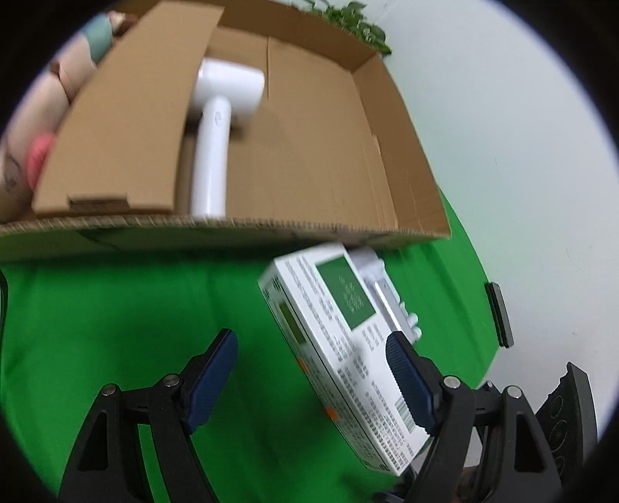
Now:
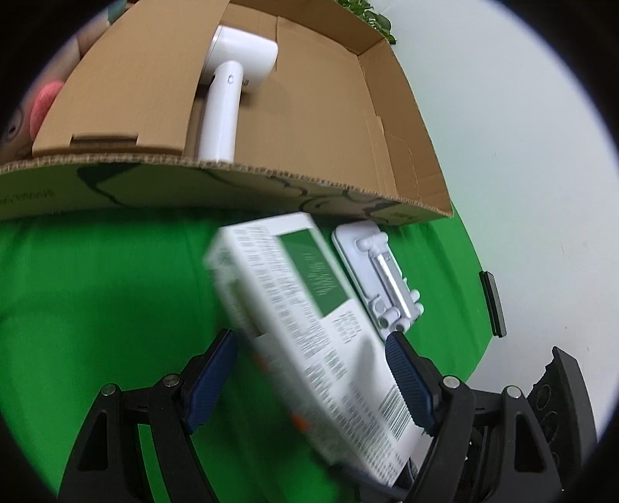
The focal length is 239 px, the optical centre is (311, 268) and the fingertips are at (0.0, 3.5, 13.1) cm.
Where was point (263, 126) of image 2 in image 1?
[256, 160]
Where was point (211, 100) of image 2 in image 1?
[200, 141]
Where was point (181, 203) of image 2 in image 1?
[178, 247]
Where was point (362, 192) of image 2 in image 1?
[350, 229]
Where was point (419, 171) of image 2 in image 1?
[416, 191]
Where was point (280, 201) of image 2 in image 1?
[273, 241]
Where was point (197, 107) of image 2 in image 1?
[188, 145]
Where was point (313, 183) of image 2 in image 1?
[299, 230]
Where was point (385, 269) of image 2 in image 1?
[381, 297]
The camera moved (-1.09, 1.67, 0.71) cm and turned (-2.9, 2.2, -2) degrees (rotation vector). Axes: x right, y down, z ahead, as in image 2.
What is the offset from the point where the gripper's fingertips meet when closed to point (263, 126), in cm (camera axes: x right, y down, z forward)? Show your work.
In image 1: (256, 160)
Lens distortion: too large to triangulate
Depth by eye ~ 18.2 cm
Right of the camera ~ -4.3 cm
Down from the camera ~ -12.6 cm
Offset = (right, down, depth) - fingertips = (-4.3, -12.6, 18.2) - (0.0, 3.5, 13.1) = (-4.3, -16.1, 5.1) cm
Between the fingers? no
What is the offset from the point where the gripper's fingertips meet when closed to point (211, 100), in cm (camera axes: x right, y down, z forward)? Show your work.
In image 1: (200, 141)
Lens distortion: too large to triangulate
Depth by eye ~ 12.3 cm
Right of the camera ~ -6.8 cm
Down from the camera ~ -11.5 cm
Offset = (right, down, depth) - fingertips = (-6.8, -11.5, 12.3) - (0.0, 3.5, 13.1) = (-6.8, -15.0, -0.8) cm
Between the fingers? no
